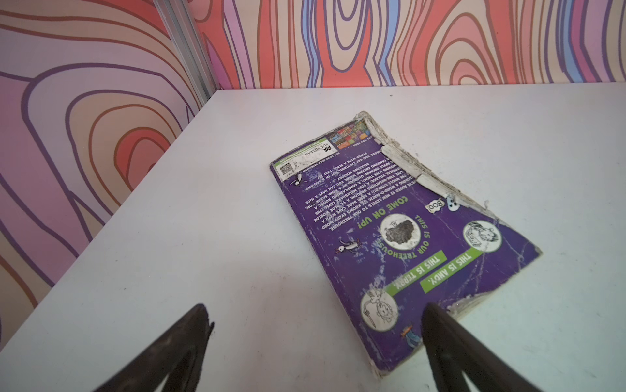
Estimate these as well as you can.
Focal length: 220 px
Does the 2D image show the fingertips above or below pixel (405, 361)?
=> above
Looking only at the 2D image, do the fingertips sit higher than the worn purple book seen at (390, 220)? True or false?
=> false
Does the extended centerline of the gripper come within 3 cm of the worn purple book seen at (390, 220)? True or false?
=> false
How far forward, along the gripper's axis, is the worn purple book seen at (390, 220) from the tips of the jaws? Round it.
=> 9 cm
